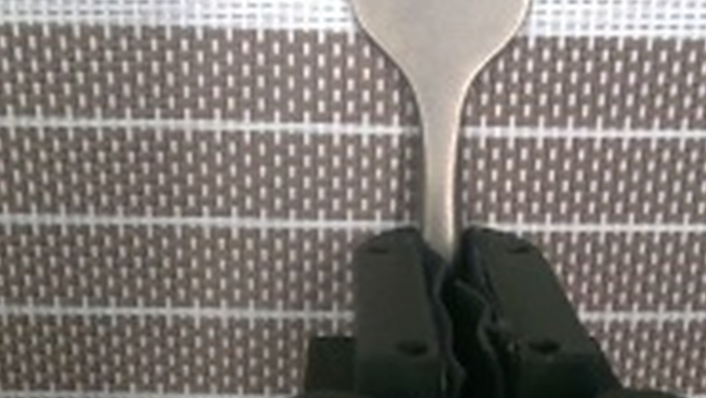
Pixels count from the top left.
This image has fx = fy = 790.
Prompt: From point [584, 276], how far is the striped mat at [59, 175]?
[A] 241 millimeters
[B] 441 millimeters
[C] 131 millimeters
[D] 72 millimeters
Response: [D] 72 millimeters

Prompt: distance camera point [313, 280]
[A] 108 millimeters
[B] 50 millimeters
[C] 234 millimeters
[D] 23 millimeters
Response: [A] 108 millimeters

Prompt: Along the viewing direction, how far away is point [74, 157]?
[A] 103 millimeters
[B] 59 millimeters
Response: [A] 103 millimeters

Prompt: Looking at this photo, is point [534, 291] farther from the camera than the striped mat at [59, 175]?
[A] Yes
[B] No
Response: [B] No

